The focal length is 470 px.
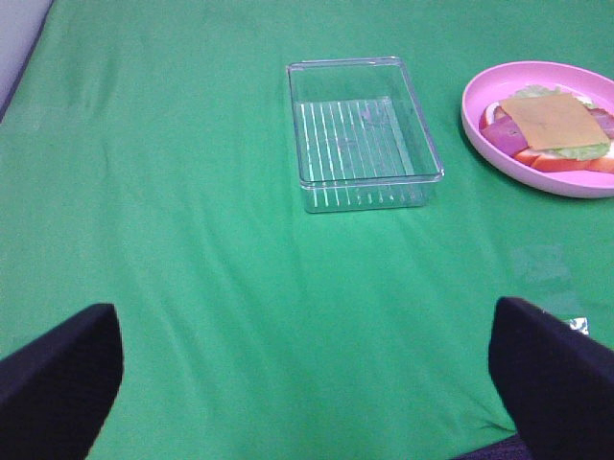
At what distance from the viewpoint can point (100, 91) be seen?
0.582 m

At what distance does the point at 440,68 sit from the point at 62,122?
468 mm

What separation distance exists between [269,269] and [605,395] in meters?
0.353

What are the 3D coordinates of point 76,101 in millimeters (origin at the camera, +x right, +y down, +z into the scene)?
(-273, -129, 569)

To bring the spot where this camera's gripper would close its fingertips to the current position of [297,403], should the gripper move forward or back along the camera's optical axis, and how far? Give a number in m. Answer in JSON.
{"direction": "forward", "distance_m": 0.230}

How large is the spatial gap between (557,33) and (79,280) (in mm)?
691

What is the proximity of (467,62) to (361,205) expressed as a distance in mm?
299

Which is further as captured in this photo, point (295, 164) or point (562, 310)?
point (295, 164)

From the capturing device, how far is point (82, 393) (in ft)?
0.332

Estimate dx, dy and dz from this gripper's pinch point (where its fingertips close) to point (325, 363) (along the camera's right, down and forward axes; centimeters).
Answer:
(1.6, 8.9, 24.9)

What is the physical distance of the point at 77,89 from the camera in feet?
1.912

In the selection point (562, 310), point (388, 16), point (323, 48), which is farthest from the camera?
point (388, 16)

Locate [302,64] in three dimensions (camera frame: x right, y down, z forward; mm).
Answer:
(-3, -167, 547)

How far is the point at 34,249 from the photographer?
43.4cm

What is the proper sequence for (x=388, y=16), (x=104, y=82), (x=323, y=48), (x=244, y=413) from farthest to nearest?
1. (x=388, y=16)
2. (x=323, y=48)
3. (x=104, y=82)
4. (x=244, y=413)

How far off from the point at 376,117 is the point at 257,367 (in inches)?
12.70

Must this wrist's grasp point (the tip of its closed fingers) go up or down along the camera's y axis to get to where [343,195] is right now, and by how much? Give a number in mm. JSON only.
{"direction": "up", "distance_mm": 44}

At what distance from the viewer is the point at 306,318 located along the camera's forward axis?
0.393m

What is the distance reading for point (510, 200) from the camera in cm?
47.9

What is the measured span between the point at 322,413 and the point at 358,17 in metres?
0.562

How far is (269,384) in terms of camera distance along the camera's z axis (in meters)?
0.359

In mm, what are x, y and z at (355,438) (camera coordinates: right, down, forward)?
(35, 162, 336)

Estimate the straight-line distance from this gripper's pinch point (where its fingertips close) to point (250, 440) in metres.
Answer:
0.254

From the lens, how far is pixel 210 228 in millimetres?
451

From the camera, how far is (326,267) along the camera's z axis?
0.424m

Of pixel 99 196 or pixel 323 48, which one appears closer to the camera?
pixel 99 196
